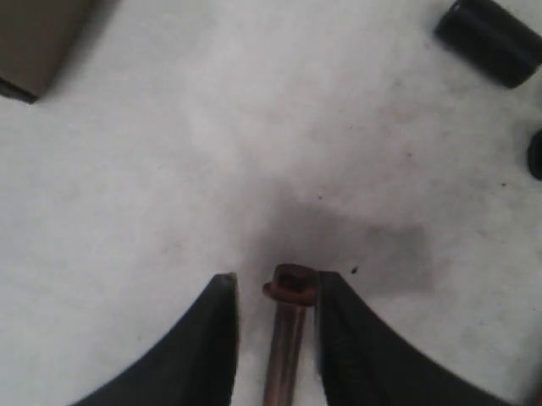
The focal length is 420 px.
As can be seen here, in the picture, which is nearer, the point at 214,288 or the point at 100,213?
the point at 214,288

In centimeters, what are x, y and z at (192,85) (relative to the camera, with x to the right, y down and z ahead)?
(-2.8, -3.5, 14.9)

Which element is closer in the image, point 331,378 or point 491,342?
point 331,378

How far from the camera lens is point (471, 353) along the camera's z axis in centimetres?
14.8

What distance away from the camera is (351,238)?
149mm

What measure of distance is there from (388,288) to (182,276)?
7.3cm

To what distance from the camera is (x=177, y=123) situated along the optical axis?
0.149 meters

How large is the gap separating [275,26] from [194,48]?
1.18 inches

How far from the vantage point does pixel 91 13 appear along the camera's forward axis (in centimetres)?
14.9

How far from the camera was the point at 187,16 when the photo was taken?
0.491 ft

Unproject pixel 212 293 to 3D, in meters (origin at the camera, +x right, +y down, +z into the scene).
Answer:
(-0.014, 0.026, 0.100)

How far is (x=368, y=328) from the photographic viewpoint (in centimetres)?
8.4

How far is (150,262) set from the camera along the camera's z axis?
0.148m

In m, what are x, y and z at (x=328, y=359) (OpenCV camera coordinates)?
(0.013, 0.041, 0.099)

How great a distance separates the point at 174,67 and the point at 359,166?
75mm

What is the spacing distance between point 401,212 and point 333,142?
0.035 m

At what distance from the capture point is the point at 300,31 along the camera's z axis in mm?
150

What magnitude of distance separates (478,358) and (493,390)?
1.2 cm

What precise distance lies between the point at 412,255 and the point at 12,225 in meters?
0.141

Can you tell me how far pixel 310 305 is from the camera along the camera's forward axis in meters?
0.127
